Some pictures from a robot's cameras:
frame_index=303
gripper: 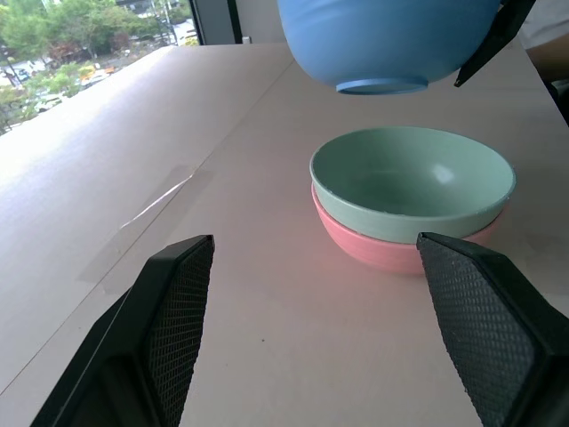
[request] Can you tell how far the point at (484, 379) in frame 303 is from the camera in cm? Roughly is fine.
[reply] Its depth is about 7cm.
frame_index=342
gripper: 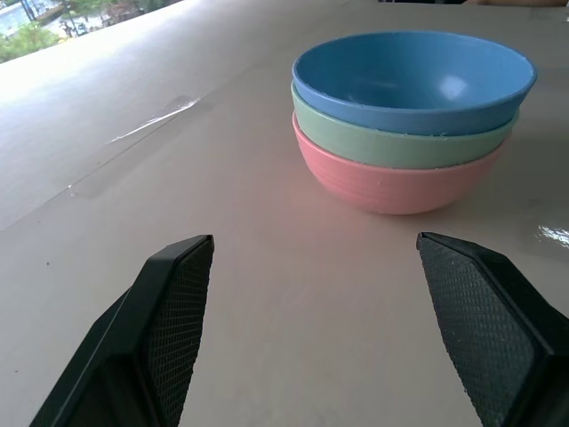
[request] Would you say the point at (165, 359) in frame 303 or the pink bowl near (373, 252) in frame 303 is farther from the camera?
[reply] I'd go with the pink bowl near (373, 252) in frame 303.
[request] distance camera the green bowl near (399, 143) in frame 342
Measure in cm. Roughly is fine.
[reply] The camera is 17cm from the green bowl near (399, 143) in frame 342.
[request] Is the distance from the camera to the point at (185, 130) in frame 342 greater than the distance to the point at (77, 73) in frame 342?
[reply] no
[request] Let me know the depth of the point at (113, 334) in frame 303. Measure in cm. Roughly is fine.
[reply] Maybe 6cm.
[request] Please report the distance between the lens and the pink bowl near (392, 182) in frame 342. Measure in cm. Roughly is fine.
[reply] The camera is 19cm from the pink bowl near (392, 182) in frame 342.
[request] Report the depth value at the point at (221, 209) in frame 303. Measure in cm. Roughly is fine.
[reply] That's 33cm.
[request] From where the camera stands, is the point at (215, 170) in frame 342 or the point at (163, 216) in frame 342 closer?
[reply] Pretty sure it's the point at (163, 216) in frame 342.
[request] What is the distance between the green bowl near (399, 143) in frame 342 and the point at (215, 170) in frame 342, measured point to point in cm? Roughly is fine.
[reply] It comes to 17cm.
